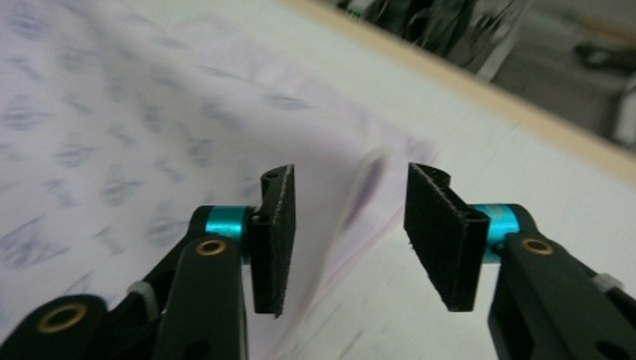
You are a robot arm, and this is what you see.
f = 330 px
closest to cam between point x=290, y=56 and point x=122, y=258?
Point x=122, y=258.
If I'm looking through this camera, how far away is point x=420, y=90?
Approx. 13.9 inches.
How much distance separates the camera from point x=507, y=81?
Approx. 60.6 inches.
How far is point x=30, y=203 to point x=89, y=129?
Approx. 2.7 inches.
In this picture, how far from the camera is point x=89, y=129?
Approx. 10.2 inches.
Would point x=444, y=45 be more than 30 inches from the camera in this shot? Write 1 for yes and 0 for no.
1
Camera-to-point x=30, y=203 range?
Approx. 8.9 inches.
